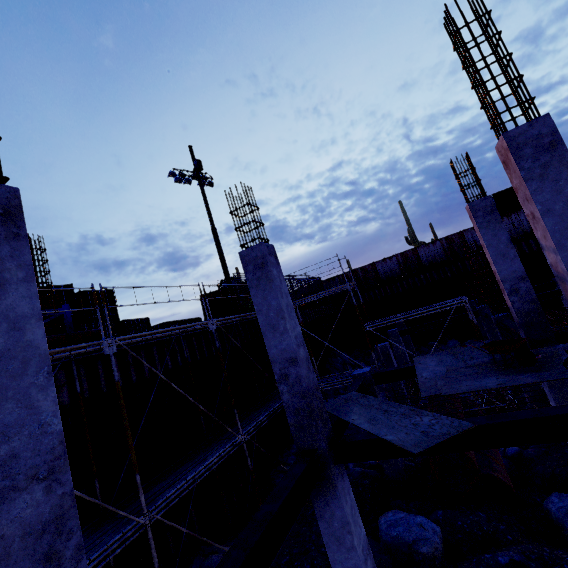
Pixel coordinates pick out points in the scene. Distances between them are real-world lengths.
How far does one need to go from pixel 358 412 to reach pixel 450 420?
7.23 feet

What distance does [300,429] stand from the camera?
6.35 m

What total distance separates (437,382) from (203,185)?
701 inches

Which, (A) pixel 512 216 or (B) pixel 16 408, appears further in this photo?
(A) pixel 512 216

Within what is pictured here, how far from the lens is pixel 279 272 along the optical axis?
6957 mm

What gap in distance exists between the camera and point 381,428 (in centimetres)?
617

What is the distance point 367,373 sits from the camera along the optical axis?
10744 millimetres

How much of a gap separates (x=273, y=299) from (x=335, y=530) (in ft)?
14.4

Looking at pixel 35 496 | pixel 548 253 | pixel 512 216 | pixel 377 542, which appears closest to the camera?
pixel 35 496

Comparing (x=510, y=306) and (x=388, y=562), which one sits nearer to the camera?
(x=388, y=562)

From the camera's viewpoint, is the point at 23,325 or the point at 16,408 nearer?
the point at 16,408

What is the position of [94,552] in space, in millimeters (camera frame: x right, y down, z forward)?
(-3661, 5160, 6225)

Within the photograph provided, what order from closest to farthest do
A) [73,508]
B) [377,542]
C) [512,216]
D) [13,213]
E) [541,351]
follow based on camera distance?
[73,508] → [13,213] → [541,351] → [377,542] → [512,216]

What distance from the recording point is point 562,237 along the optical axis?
468cm

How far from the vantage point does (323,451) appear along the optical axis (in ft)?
20.2

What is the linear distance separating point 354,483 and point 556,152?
10569 millimetres

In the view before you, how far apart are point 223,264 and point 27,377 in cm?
1655

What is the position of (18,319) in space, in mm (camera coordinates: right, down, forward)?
(-1996, 265, 2338)

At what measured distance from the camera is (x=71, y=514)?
2279 millimetres

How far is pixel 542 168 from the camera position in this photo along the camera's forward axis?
475 cm

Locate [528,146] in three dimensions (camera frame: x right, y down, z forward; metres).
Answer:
(3.61, -2.04, 4.81)

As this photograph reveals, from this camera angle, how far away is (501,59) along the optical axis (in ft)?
16.3

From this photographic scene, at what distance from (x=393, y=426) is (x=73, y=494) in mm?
5290
